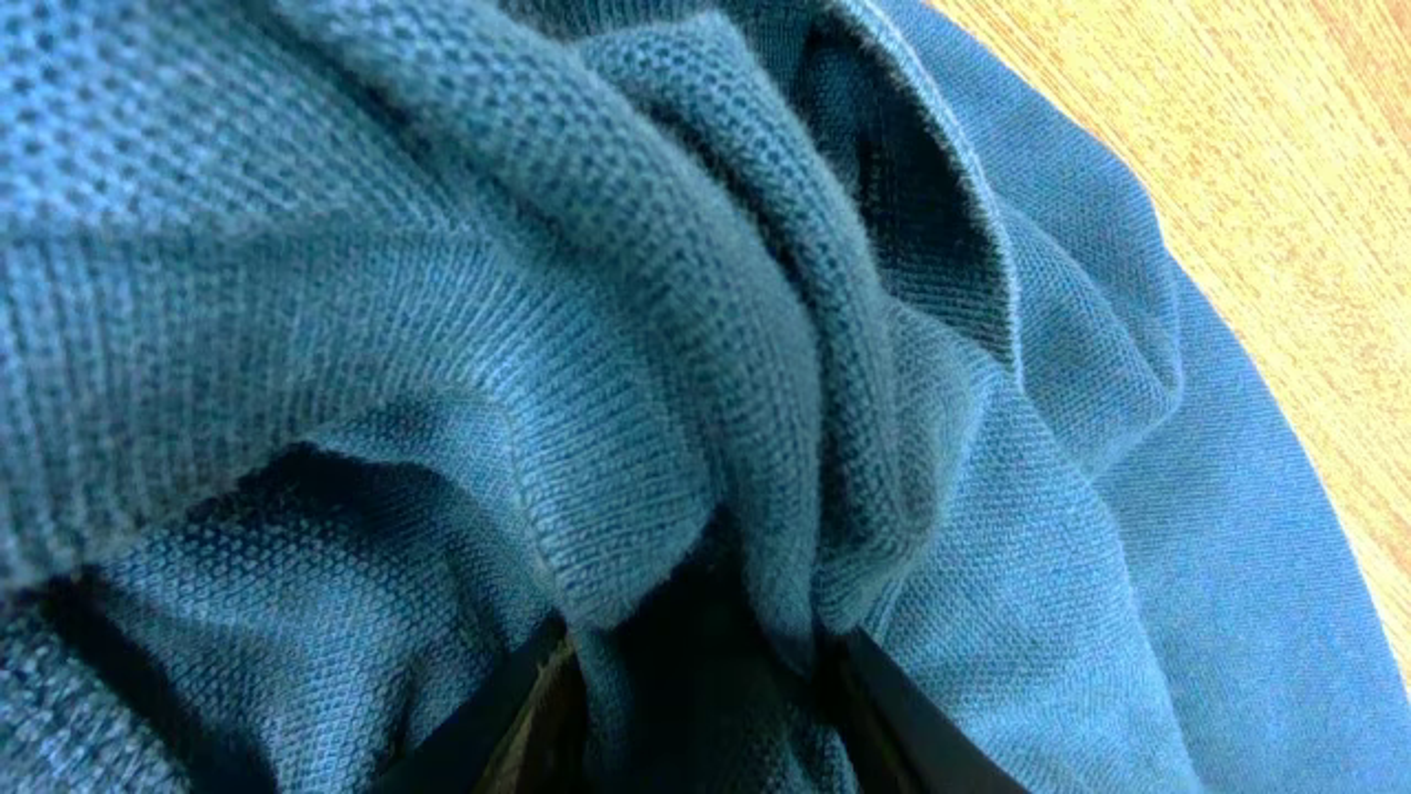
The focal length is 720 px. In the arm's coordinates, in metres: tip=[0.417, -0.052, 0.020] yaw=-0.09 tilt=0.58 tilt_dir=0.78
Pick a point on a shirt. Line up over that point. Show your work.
Shirt: at (706, 508)
Where the gripper would land: (699, 651)
Gap right in the picture ≈ -0.004 m
Gap up in the picture ≈ 0.021 m
Picture right, in the arm's axes = (cos(yaw), sin(yaw)) = (cos(-0.09), sin(-0.09)) = (0.996, -0.090)
Picture up, in the arm's axes = (-sin(yaw), cos(yaw)) = (0.090, 0.996)
Move = gap right × picture right + gap up × picture up = -0.004 × (0.996, -0.090) + 0.021 × (0.090, 0.996) = (-0.002, 0.021) m
Goal = tip + move = (0.417, -0.052) + (-0.002, 0.021) = (0.415, -0.031) m
Distance to move = √((-0.002)² + 0.021²) = 0.021 m
Lined up already (within 0.02 m)? 0.021 ≥ 0.02, so no
